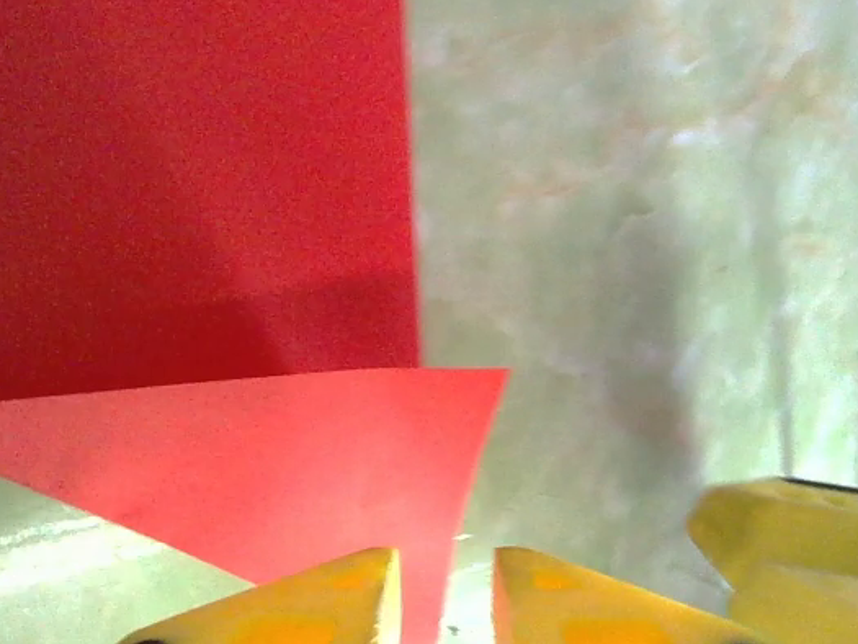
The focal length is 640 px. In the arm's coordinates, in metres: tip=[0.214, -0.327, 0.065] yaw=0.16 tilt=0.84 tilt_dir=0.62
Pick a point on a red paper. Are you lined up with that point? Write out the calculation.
Red paper: at (268, 478)
Going straight down, the gripper lands at: (258, 447)
Offset right in the image ≈ 0.003 m
Offset up in the image ≈ -0.008 m
Image right, in the arm's axes = (cos(yaw), sin(yaw)) = (cos(0.16), sin(0.16)) = (0.987, 0.159)
Image up, in the arm's axes = (-sin(yaw), cos(yaw)) = (-0.159, 0.987)
Move = offset right × image right + offset up × image up = 0.003 × (0.987, 0.159) + (-0.008) × (-0.159, 0.987) = (0.004, -0.007) m
New position = tip + move = (0.214, -0.327) + (0.004, -0.007) = (0.218, -0.334) m
Length of the move = √(0.004² + (-0.007)²) = 0.008 m
Lined up (within 0.02 m)? 0.008 < 0.02, so yes
